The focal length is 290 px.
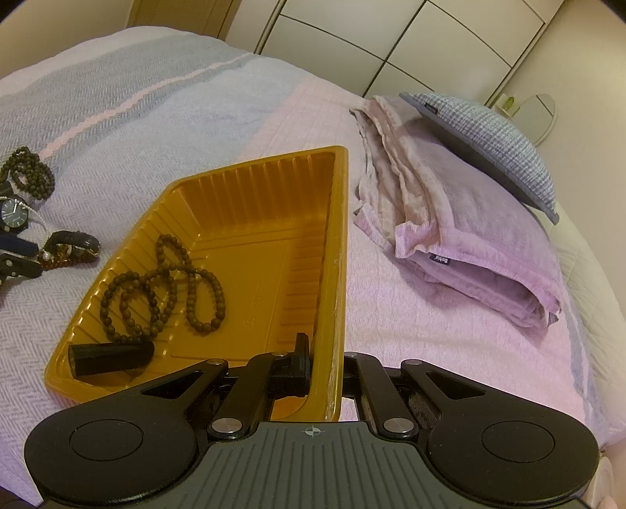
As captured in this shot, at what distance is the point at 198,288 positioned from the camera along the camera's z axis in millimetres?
258

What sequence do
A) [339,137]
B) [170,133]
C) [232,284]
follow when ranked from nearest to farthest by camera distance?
[232,284]
[170,133]
[339,137]

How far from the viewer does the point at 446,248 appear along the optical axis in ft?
1.283

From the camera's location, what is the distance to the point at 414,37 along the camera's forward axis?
57.18 inches

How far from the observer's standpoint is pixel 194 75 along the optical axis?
0.592 meters

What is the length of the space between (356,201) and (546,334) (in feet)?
1.872

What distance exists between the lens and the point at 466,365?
0.384m

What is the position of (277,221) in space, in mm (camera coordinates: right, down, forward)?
(-35, -51, 300)

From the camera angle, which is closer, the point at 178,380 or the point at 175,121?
the point at 178,380

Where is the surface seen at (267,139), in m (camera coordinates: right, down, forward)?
(-0.084, -0.248, 0.516)

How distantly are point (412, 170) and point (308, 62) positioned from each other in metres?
1.805

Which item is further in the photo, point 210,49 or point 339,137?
point 210,49

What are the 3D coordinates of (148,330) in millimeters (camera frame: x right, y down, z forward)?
(-136, 50, 214)

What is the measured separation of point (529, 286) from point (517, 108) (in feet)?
5.900

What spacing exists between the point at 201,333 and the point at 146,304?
0.067 m

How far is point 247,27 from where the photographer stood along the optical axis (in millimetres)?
1499

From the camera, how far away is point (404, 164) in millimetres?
531

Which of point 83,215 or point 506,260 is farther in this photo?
point 506,260

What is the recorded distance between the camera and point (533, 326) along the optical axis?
1.766 ft

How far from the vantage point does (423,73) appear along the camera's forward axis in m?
1.654

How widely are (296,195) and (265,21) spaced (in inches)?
80.46

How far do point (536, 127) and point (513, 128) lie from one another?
1.342m

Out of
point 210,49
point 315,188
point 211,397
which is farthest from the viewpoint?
point 210,49
